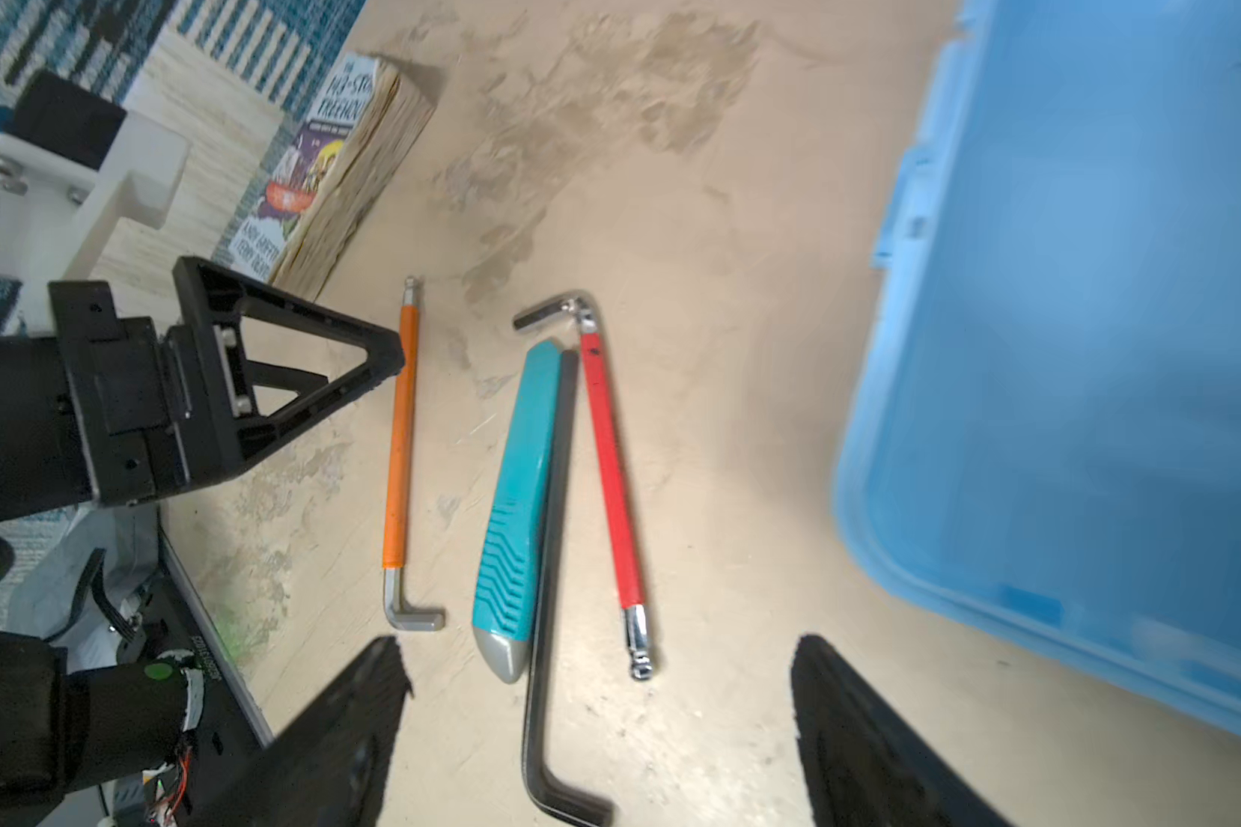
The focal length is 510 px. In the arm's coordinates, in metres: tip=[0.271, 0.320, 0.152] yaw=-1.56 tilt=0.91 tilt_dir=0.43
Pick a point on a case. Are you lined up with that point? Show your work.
Case: at (1099, 331)
Spot straight below the gripper: (745, 617)
Gap right in the picture: about 0.133 m
Gap up in the picture: about 0.090 m
Picture right, in the arm's axes = (cos(yaw), sin(yaw)) = (cos(-1.56), sin(-1.56)) = (0.011, -1.000)
Picture up, in the arm's axes = (-sin(yaw), cos(yaw)) = (1.000, 0.011)
Move = gap right * picture right + gap up * picture up = 0.133 * (0.011, -1.000) + 0.090 * (1.000, 0.011) = (0.091, -0.132) m
Target = tip + move = (0.271, 0.320) + (0.091, -0.132) = (0.362, 0.188) m
Length of the move = sqrt(0.091^2 + (-0.132)^2) = 0.160 m
Lined up (within 0.02 m)? 0.160 >= 0.02, so no
